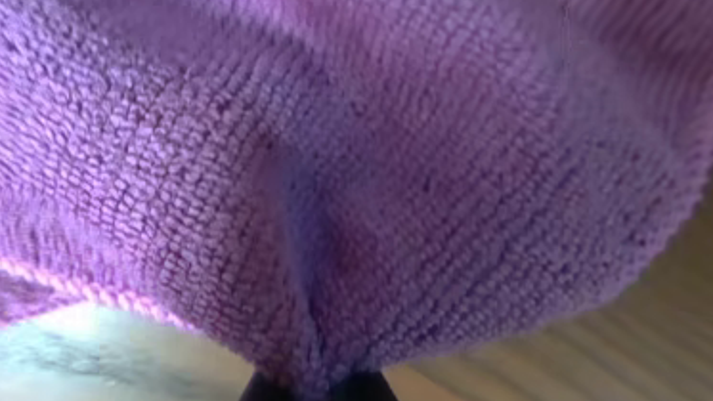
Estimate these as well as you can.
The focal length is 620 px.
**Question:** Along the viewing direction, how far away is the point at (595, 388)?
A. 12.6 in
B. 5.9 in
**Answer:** B.

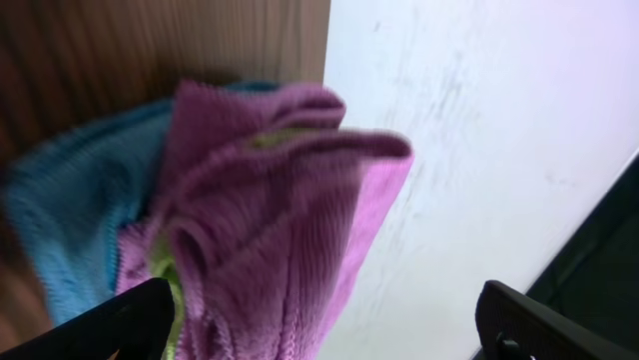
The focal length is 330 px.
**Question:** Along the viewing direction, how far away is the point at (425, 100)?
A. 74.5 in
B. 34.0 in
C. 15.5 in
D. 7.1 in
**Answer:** C.

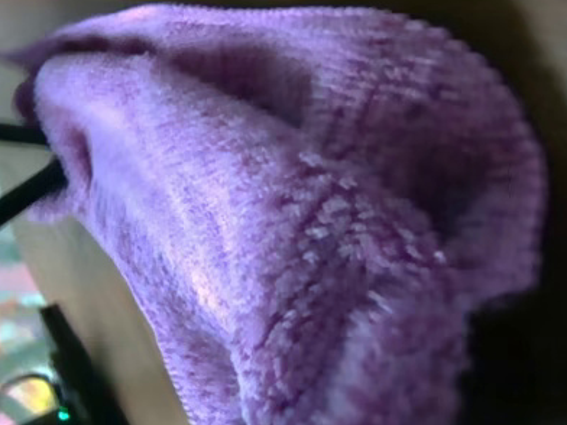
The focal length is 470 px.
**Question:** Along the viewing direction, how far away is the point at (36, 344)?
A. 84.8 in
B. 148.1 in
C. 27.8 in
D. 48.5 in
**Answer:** D.

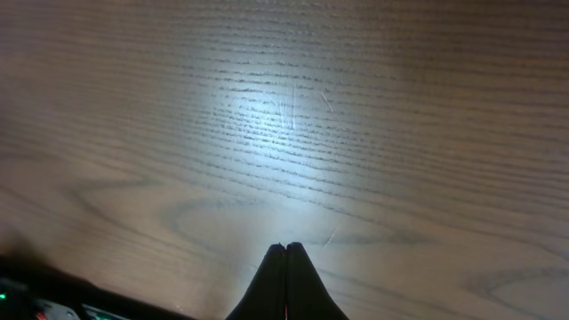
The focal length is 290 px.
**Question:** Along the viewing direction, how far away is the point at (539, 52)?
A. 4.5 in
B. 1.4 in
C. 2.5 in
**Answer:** A.

